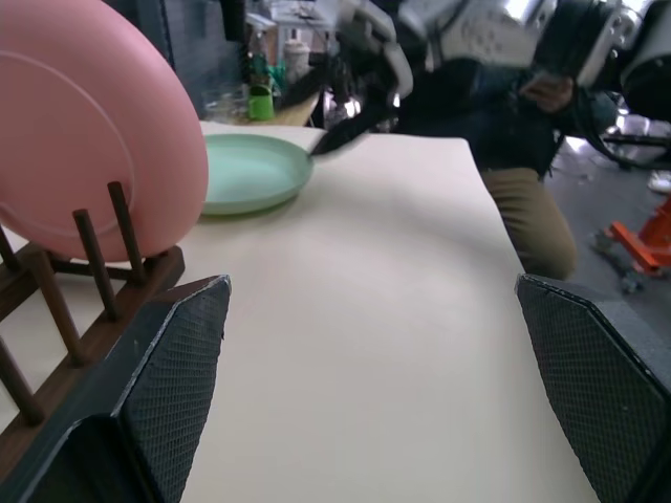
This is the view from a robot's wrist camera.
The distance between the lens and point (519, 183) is 97.1 cm.
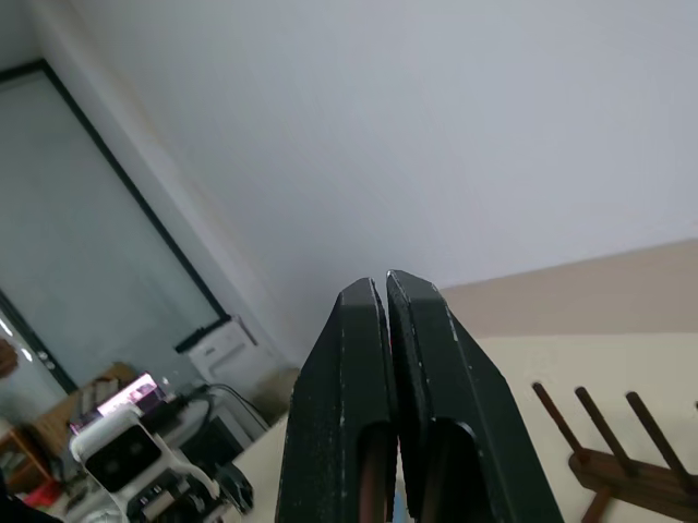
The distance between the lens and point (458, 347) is 6.9 cm.
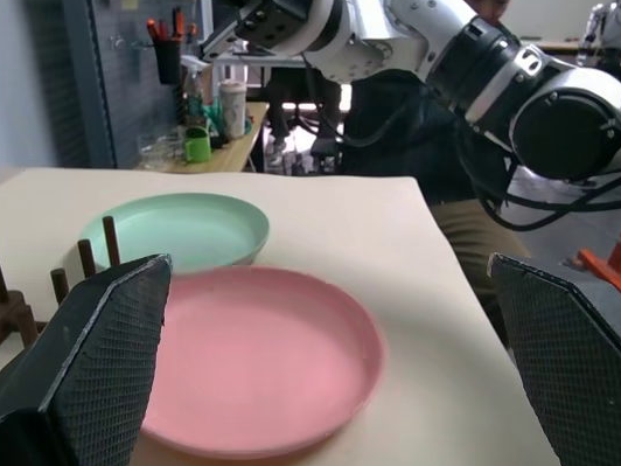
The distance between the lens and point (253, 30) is 31.2 cm.
